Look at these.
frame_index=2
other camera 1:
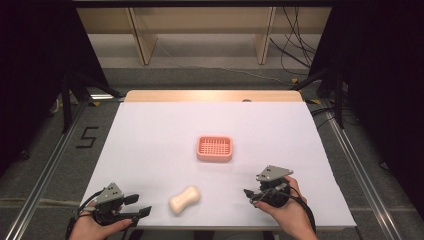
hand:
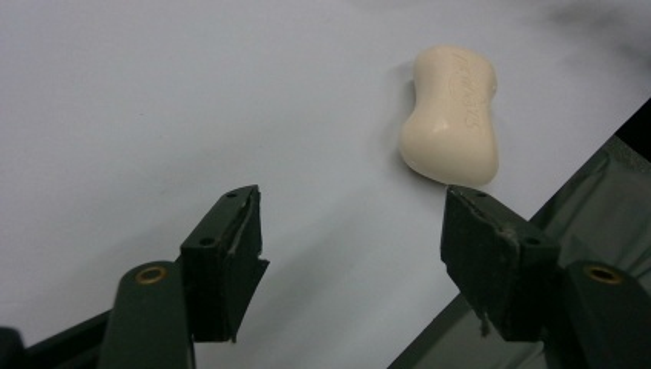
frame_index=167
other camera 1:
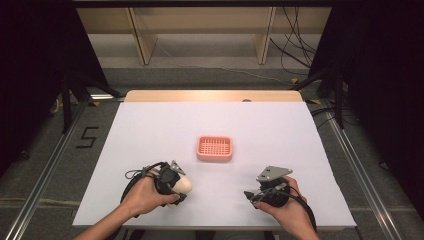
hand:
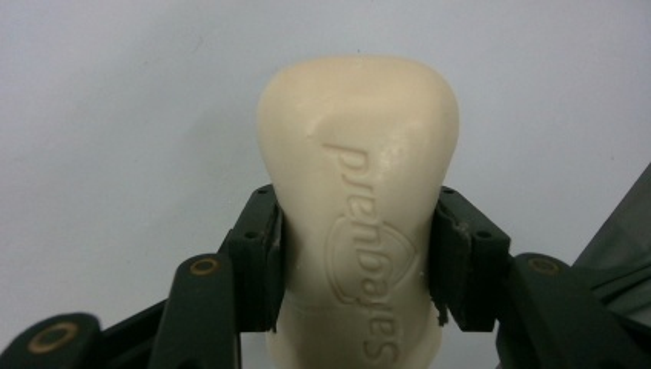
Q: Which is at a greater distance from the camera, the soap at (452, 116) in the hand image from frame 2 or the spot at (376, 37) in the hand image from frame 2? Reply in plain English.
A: Out of the soap at (452, 116) in the hand image from frame 2 and the spot at (376, 37) in the hand image from frame 2, the one further from the camera is the spot at (376, 37) in the hand image from frame 2.
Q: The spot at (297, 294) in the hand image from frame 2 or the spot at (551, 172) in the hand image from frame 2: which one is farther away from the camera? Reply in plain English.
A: Looking at the spot at (297, 294) in the hand image from frame 2 and the spot at (551, 172) in the hand image from frame 2, the one further back is the spot at (551, 172) in the hand image from frame 2.
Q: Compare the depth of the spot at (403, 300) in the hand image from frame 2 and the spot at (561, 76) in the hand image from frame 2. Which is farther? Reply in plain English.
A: From the camera's viewpoint, the farther of the spot at (403, 300) in the hand image from frame 2 and the spot at (561, 76) in the hand image from frame 2 is the spot at (561, 76) in the hand image from frame 2.
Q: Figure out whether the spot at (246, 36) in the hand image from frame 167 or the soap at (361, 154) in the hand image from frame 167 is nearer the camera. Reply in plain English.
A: In the depth comparison of the soap at (361, 154) in the hand image from frame 167 and the spot at (246, 36) in the hand image from frame 167, the closer one is the soap at (361, 154) in the hand image from frame 167.
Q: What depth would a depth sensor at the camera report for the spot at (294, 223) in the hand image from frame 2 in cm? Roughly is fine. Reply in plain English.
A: The spot at (294, 223) in the hand image from frame 2 lies at roughly 16 cm from the camera.
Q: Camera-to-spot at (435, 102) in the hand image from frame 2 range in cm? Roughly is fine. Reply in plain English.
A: The distance from the camera to the spot at (435, 102) in the hand image from frame 2 is 18 cm.
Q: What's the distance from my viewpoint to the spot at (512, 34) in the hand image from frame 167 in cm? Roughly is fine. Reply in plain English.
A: The picture puts the spot at (512, 34) in the hand image from frame 167 at a depth of 16 cm.
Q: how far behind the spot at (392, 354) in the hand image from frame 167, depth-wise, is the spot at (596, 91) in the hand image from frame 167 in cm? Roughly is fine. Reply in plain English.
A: With the spot at (392, 354) in the hand image from frame 167 set to zero depth, the spot at (596, 91) in the hand image from frame 167 sits at 9 cm.
